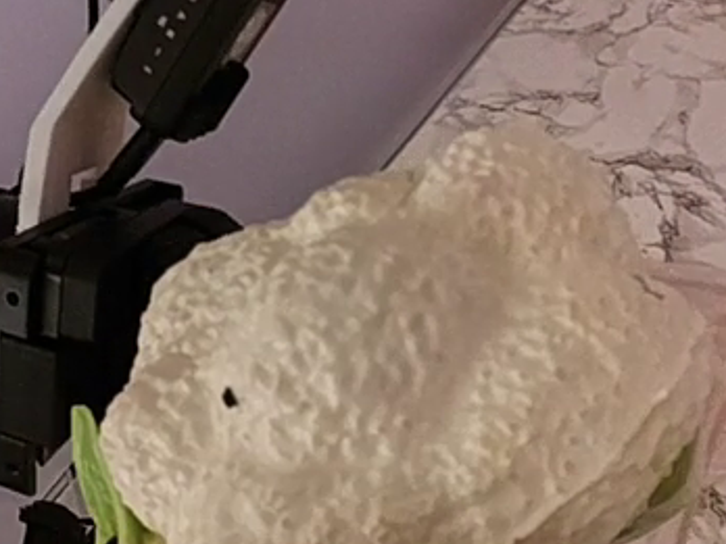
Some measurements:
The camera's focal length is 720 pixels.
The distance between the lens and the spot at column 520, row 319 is seven centimetres.
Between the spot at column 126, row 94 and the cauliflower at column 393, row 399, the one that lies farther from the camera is the spot at column 126, row 94.
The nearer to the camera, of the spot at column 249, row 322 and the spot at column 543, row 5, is the spot at column 249, row 322.
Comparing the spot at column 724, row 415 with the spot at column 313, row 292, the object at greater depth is the spot at column 724, row 415.
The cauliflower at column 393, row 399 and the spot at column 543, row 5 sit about sixty-nine centimetres from each other.
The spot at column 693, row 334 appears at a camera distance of eight centimetres.
